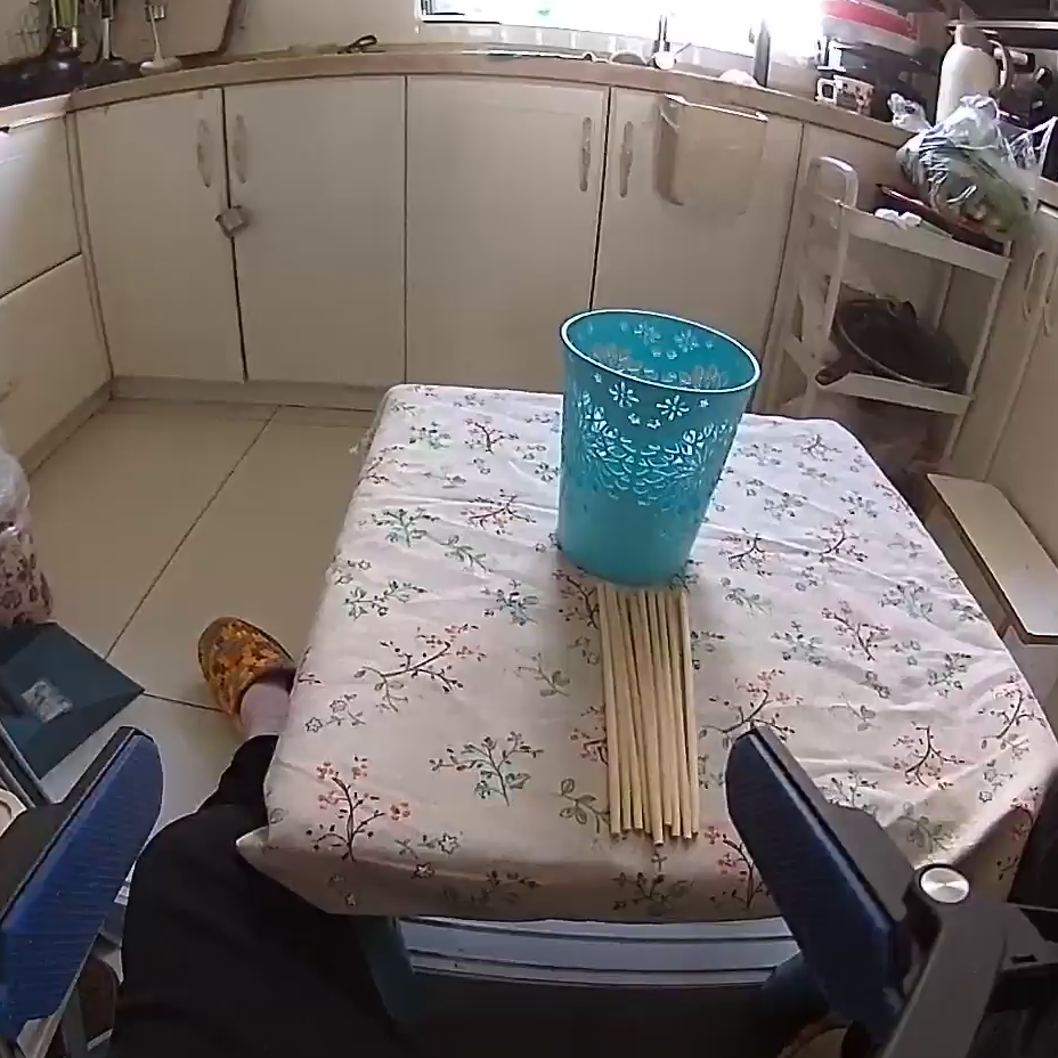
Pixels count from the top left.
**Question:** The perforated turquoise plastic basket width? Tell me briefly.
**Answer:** Best guess: 10.8 cm.

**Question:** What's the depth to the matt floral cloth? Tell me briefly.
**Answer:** I'd estimate 34.5 cm.

